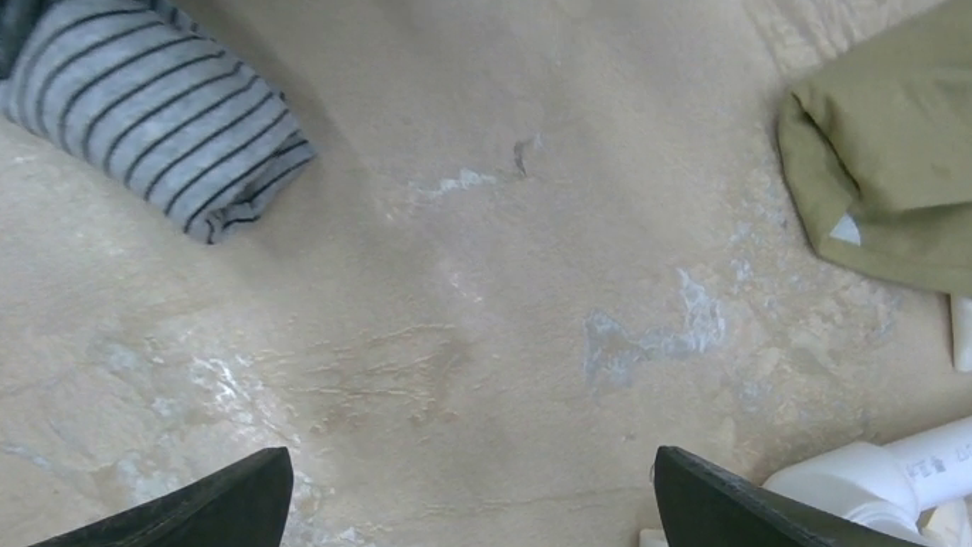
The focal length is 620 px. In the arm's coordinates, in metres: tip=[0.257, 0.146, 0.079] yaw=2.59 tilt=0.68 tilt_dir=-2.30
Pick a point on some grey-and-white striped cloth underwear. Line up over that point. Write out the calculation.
Grey-and-white striped cloth underwear: at (126, 87)
Spot straight below the gripper: (442, 388)
Gap right in the image ~ -0.083 m
Gap up in the image ~ 0.090 m
Image right, in the arm's axes = (cos(yaw), sin(yaw)) = (cos(2.59), sin(2.59)) = (-0.852, 0.524)
Image up, in the arm's axes = (-sin(yaw), cos(yaw)) = (-0.524, -0.852)
Move = gap right * image right + gap up * image up = -0.083 * (-0.852, 0.524) + 0.090 * (-0.524, -0.852) = (0.024, -0.120) m
Target = tip + move = (0.257, 0.146) + (0.024, -0.120) = (0.281, 0.026) m
Length of the move = sqrt(0.024**2 + (-0.120)**2) = 0.122 m
Lined up already (within 0.02 m)? 0.122 >= 0.02, so no
